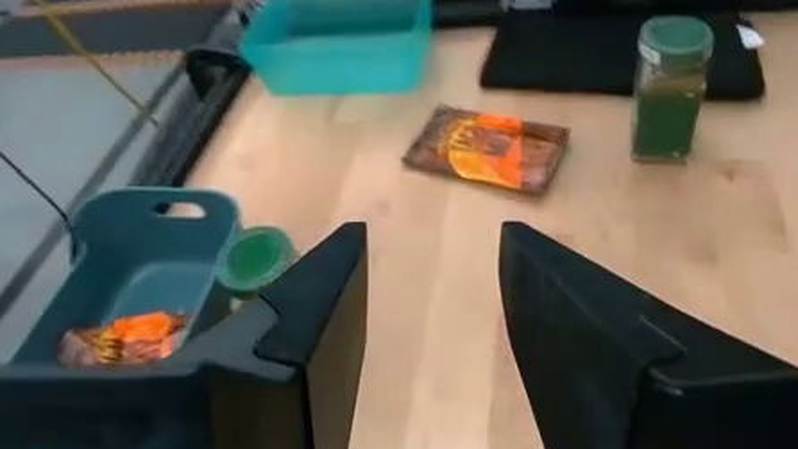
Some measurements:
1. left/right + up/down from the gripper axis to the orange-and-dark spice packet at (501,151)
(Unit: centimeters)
9.3 cm right / 10.6 cm down
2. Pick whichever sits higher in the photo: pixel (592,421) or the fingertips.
the fingertips
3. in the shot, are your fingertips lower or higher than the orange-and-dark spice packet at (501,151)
lower
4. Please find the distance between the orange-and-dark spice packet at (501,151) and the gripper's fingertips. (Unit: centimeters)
roughly 38.5 cm
